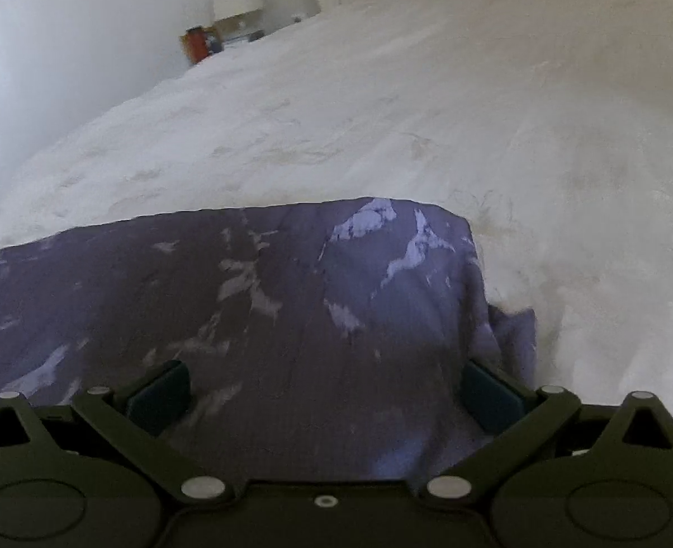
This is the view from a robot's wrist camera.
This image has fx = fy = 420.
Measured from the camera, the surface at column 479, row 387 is 11.2 cm away.
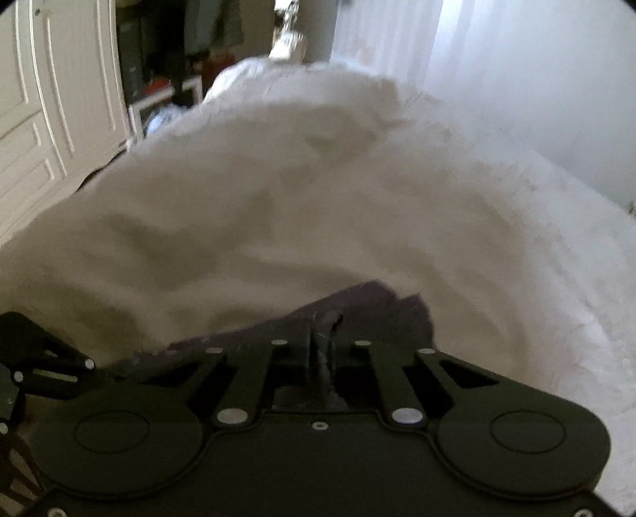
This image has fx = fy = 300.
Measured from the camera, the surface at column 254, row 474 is 4.2 cm away.
